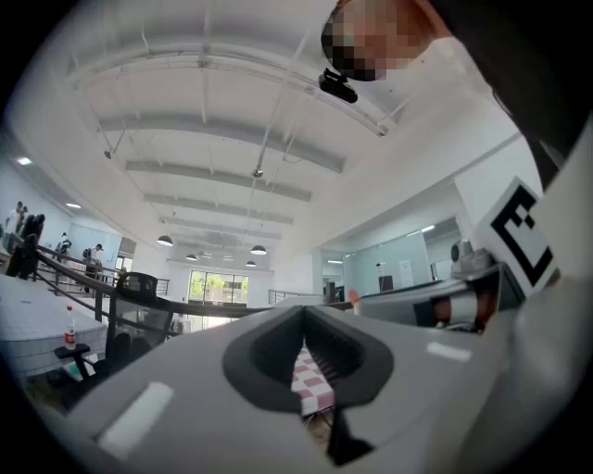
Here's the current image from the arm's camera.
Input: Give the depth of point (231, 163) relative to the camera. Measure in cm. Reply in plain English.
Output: From the lens, point (231, 163) is about 283.1 cm away.
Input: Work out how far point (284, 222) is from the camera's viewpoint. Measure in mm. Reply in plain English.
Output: Point (284, 222) appears at a camera distance of 4979 mm.
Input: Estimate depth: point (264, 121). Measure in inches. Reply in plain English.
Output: Along the camera's viewing axis, point (264, 121) is 76.8 in out.
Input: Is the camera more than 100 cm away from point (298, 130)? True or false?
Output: True
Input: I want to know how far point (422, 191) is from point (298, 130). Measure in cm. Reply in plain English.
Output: From point (422, 191) to point (298, 130) it is 217.6 cm.
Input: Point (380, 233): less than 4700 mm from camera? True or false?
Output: True
